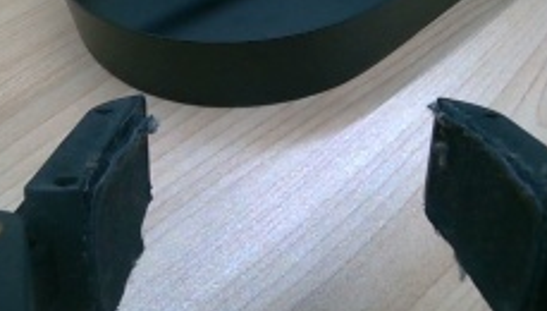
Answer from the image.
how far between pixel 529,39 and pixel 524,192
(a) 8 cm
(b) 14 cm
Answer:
b
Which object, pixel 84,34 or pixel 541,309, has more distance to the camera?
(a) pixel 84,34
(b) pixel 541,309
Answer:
a
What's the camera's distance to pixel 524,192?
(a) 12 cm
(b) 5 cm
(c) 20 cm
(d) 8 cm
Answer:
d
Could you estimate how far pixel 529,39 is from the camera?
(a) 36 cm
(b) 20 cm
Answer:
b
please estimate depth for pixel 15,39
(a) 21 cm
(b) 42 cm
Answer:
a
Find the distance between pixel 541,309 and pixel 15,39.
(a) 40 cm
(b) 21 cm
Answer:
b
